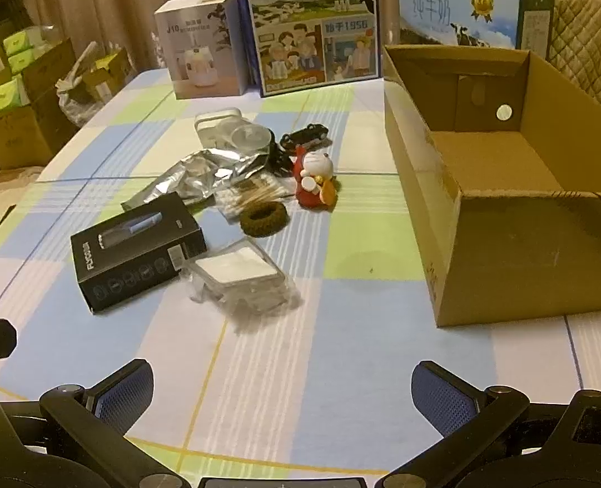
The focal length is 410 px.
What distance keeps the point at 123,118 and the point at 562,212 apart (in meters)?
0.719

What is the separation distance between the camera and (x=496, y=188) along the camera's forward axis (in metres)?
0.449

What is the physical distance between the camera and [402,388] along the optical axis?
284 mm

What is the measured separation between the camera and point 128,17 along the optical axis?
1.557 m

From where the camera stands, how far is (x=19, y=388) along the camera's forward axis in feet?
0.986

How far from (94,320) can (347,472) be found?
265 millimetres

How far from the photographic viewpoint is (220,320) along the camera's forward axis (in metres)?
0.346

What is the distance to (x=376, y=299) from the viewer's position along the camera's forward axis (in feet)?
1.144

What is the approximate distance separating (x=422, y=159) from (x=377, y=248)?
104mm

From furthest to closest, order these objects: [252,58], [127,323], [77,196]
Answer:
[252,58] → [77,196] → [127,323]

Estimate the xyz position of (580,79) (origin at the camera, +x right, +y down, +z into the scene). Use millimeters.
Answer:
(583, -348, 675)

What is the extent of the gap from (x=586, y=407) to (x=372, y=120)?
56.7 centimetres

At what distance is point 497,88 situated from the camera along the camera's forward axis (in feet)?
1.627

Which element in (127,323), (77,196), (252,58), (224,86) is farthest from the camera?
(224,86)

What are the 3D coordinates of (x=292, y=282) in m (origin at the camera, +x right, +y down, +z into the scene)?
(-0.007, 0.034, 0.373)

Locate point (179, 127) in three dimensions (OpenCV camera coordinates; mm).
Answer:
(-194, -192, 642)

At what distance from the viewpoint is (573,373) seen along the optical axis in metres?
0.267

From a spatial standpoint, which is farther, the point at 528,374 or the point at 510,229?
the point at 528,374

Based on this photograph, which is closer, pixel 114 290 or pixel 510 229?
pixel 510 229

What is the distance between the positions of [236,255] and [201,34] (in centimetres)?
46.4

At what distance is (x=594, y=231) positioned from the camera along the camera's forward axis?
0.799 feet

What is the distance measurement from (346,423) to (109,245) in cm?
26.4

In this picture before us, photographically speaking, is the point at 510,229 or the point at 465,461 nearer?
the point at 465,461
